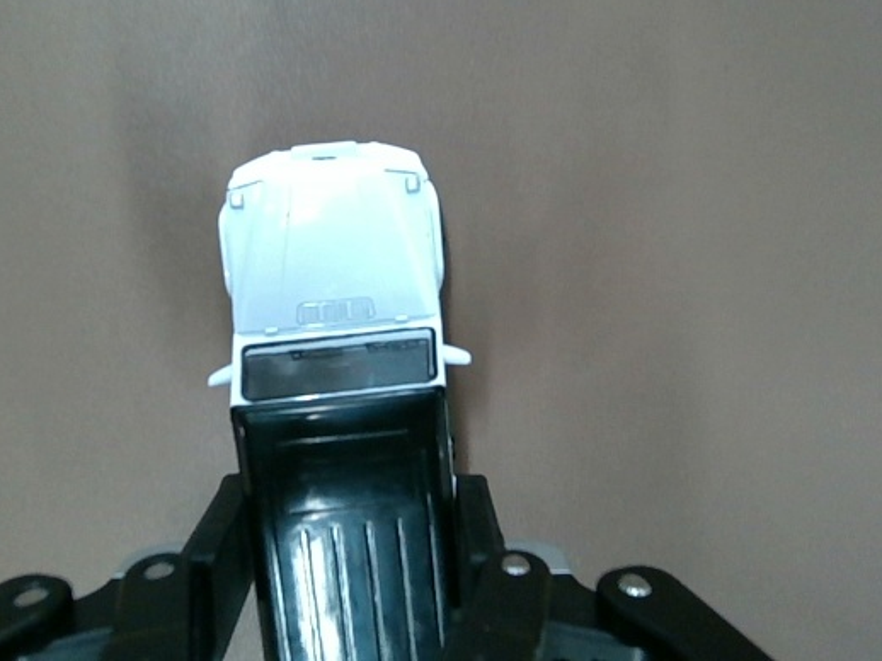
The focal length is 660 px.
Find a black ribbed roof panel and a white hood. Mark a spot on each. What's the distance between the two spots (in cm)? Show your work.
Black ribbed roof panel: pixel (351, 542), depth ≈ 13.9 cm
White hood: pixel (334, 244), depth ≈ 15.1 cm
Offset across the image ≈ 6.3 cm
Depth offset = 15.1 - 13.9 = 1.2 cm
Straight-line distance = √(offset across the image² + depth offset²) = √(6.3² + 1.2²) = 6.4 cm
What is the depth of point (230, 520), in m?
0.138
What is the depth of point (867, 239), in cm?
18.5
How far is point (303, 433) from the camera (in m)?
0.138
